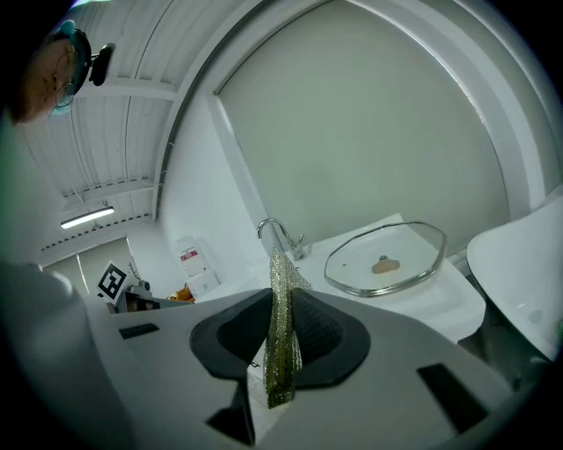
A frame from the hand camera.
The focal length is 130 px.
foreground pick, pixel [195, 191] vs pixel [171, 169]: pixel [195, 191]
distance to pixel [293, 122] minus distance to pixel [396, 199] (mm): 184
pixel [236, 309] z distance from camera (mm): 69
distance camera to pixel [189, 132] (mm): 1163
pixel [227, 256] depth (mm): 1210
range pixel [227, 256] to pixel [396, 199] (mm): 1376
